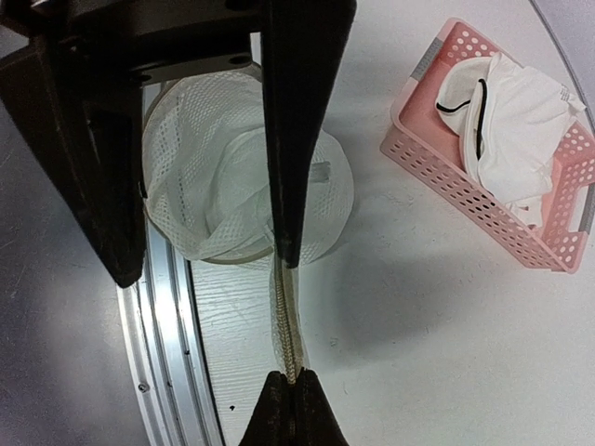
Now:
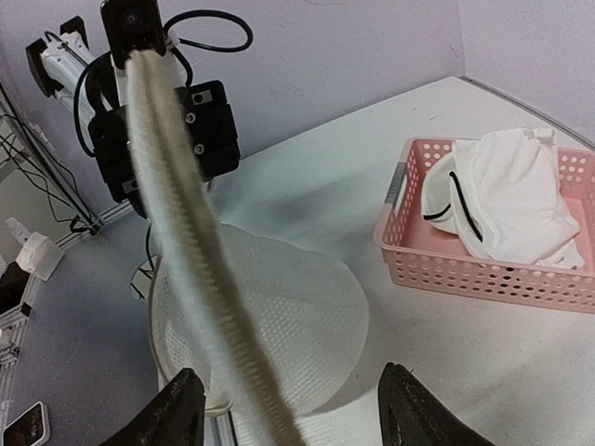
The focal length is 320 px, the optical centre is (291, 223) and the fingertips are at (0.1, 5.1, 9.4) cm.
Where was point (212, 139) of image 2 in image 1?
out of view
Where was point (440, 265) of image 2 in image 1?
[438, 165]
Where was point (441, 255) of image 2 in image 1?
[443, 158]
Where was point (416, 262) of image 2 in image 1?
[418, 151]
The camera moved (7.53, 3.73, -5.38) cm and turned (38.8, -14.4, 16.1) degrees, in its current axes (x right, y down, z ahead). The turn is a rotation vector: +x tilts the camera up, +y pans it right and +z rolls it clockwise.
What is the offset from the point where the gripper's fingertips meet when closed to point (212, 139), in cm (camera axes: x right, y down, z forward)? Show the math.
Same point in image 1: out of view, so can't triangulate
Depth ~ 21.6 cm
Right of the camera ~ -5.6 cm
Down from the camera ~ -5.9 cm
Offset = (right, down, depth) - fingertips = (-5.6, -5.9, 21.6) - (0.1, 5.1, 9.4) = (-5.7, -11.0, 12.2) cm
If I closed now, would that point be between the fingertips? no
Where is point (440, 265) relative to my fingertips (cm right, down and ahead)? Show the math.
Same point in image 1: (438, 165)
Lens distortion: large, but it mostly cancels out here
With the camera's turn undone = (438, 165) rotated by (-38.8, 14.4, -16.1) degrees = (575, 338)
Shift in x = 575 - 440 = 135 px
Pixels from centre = 575 - 291 = 284 px
Depth = (focal length * move right - pixels from centre * move ahead) / shift = (320 * 7.53 - 284 * (-5.38)) / 135 = (2409.6 - (-1527.92)) / 135 = 3937.52 / 135 = 29.2 cm
Right of the camera ~ 14.8 cm
Down from the camera ~ 4.2 cm
Offset = (right, down, depth) - fingertips = (14.8, 4.2, 29.2) - (0.1, 5.1, 9.4) = (14.7, -0.9, 19.8) cm
If I closed now, would that point be between the fingertips? no
